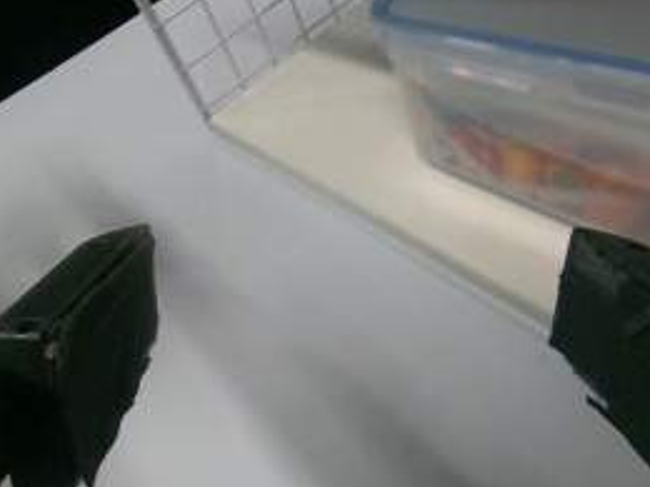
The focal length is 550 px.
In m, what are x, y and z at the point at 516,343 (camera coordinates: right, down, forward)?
(0.063, 0.033, 0.182)

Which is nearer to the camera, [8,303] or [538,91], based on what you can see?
[538,91]

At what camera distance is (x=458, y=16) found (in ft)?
0.543

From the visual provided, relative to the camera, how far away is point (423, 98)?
19.1 centimetres

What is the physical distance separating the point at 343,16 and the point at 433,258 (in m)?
0.199

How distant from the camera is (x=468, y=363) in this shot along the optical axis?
0.182 metres

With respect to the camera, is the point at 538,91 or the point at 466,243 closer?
the point at 538,91

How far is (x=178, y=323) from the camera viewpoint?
8.93 inches

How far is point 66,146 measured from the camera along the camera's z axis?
0.357 metres

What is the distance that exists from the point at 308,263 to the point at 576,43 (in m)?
0.129

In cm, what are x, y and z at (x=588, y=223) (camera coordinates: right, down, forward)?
(8.5, -0.7, 17.8)

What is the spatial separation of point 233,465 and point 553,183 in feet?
0.455

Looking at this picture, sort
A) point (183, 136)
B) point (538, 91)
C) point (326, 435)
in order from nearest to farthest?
point (538, 91), point (326, 435), point (183, 136)

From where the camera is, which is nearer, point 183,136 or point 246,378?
point 246,378

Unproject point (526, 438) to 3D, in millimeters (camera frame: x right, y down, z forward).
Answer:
(59, 57, 162)

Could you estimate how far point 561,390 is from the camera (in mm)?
168

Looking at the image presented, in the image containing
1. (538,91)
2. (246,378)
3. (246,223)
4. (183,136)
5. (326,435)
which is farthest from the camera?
(183,136)

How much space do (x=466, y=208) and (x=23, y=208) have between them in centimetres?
26.2

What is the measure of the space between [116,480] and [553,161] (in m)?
0.180

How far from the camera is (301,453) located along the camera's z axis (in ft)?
0.580

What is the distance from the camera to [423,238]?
20.4cm

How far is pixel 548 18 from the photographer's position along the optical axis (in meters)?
0.150

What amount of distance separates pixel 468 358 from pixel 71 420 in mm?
143
